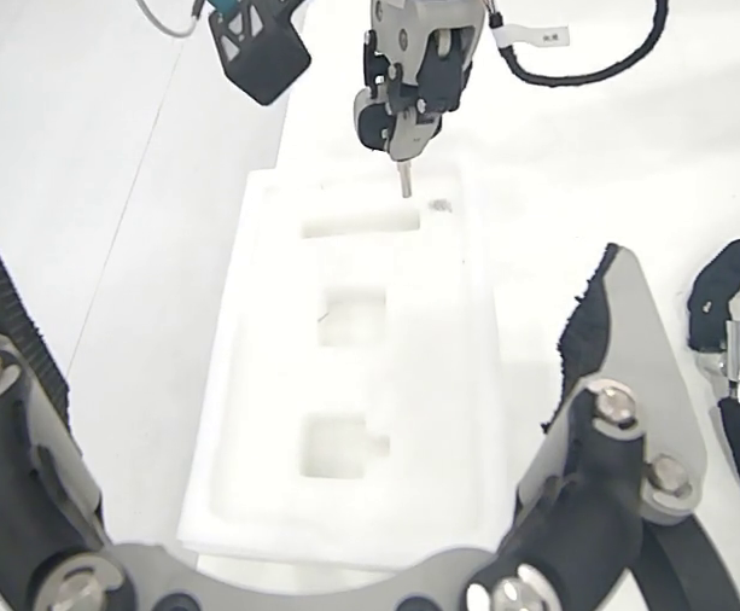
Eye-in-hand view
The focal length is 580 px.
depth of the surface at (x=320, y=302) 43.8 centimetres.
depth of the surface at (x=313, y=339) 42.4 centimetres.
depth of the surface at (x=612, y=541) 7.9 centimetres.
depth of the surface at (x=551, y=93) 53.0 centimetres.
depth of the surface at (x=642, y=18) 55.1 centimetres.
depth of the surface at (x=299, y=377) 41.3 centimetres.
